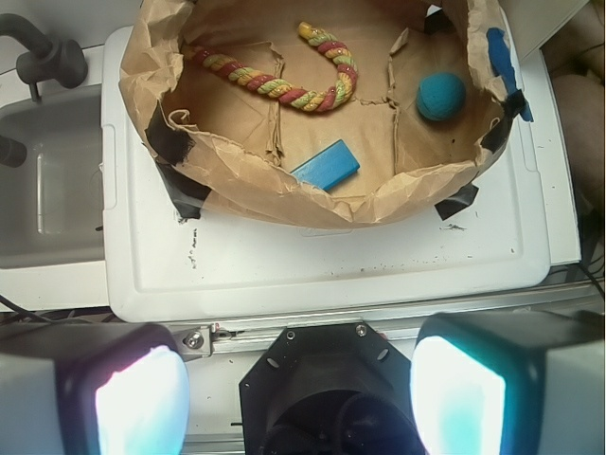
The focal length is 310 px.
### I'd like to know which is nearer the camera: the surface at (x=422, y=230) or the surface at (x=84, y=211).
The surface at (x=422, y=230).

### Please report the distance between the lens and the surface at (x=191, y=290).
28.3 centimeters.

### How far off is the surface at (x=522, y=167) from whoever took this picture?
28.1 centimeters.

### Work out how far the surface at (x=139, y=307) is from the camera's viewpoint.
28.4 centimeters.

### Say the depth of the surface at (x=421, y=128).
27.9 centimeters.

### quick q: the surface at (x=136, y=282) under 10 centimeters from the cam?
No.

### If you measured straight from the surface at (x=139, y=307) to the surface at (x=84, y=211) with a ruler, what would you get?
13.7 centimeters.

